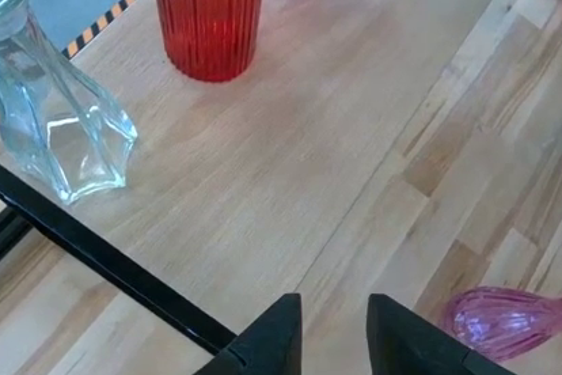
Q: From the camera's view, does the pink vase at pixel 501,319 add to the count of things on the gripper's right side?
A: Yes
Q: Which direction should the pink vase at pixel 501,319 be pushed, away from the camera or toward the camera, so it ends up the same distance from the lens as the ribbed red vase at pixel 208,16?
A: Toward the camera
Q: Suppose the image is cut in two down the middle and only the left piece is saved. Is the black metal bar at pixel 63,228 in the saved piece?
A: Yes
Q: If the gripper needs to reach the black metal bar, does it go right or left from the camera's viewpoint?
A: Left
Q: If you tore the picture into two strips with a vertical tear separating the pink vase at pixel 501,319 from the ribbed red vase at pixel 208,16, which strip would the ribbed red vase at pixel 208,16 be on, the left or right strip?
A: Left
Q: Viewing this photo on a small screen that starts at the top and scrolls down, which of the black metal bar or the ribbed red vase at pixel 208,16 comes into view last?
A: The black metal bar
